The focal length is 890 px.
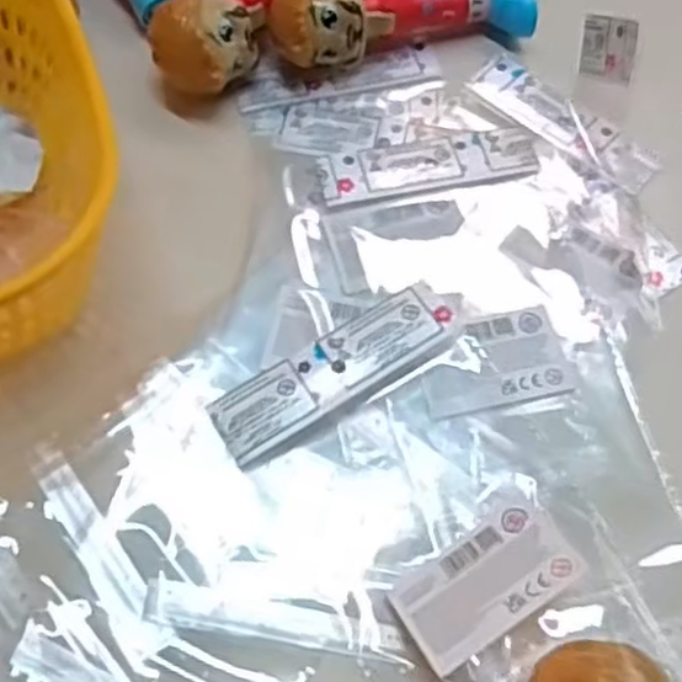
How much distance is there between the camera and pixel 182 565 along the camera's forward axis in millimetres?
323

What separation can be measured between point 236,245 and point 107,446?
0.334 ft

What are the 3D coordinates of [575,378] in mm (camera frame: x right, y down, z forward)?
(94, 15, 354)

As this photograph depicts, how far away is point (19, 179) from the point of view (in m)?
0.376

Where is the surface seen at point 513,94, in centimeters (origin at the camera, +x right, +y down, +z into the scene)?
(8.4, -12.0, 42.9)

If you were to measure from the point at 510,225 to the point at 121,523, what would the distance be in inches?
8.09

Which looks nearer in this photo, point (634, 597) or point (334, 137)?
point (634, 597)

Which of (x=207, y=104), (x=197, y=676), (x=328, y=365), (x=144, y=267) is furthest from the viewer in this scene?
(x=207, y=104)

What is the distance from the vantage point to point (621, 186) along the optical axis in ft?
1.316

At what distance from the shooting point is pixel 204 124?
420 mm

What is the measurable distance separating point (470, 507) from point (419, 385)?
54 millimetres

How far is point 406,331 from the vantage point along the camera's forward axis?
0.350m

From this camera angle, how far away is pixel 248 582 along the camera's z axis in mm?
320

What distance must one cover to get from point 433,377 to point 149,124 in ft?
0.586

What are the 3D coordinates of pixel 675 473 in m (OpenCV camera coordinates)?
(0.128, 0.051, 0.338)

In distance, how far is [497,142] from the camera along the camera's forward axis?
0.413 metres

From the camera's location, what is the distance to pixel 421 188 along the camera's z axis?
0.399 meters

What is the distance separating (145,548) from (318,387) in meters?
0.086

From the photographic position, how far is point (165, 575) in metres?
0.322

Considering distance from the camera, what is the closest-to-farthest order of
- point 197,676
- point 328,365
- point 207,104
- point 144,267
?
1. point 197,676
2. point 328,365
3. point 144,267
4. point 207,104

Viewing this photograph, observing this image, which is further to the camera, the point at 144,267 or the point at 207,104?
the point at 207,104

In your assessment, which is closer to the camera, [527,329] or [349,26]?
[527,329]
